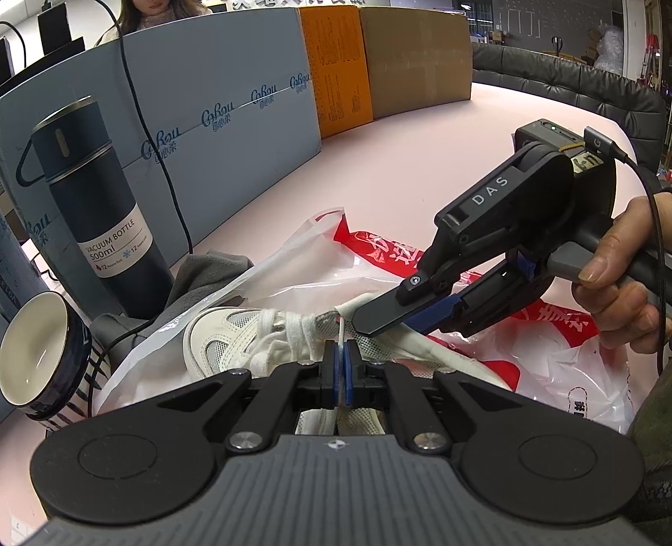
Operator: More than 0.11 meters between the camera and the matt bottle near x=96, y=218?
(A) No (B) Yes
Robot: (B)
Operator: What's the depth of the shoe near x=235, y=340 in this frame?
(A) 0.19 meters (B) 0.28 meters
Robot: (A)
Operator: From the camera, how far is point x=554, y=261?
(A) 0.09 meters (B) 0.04 meters (C) 0.15 meters (D) 0.06 meters
Robot: (C)
Operator: Between point x=455, y=156 and point x=368, y=486, what's closest to the camera?
(A) point x=455, y=156 (B) point x=368, y=486
Robot: (B)
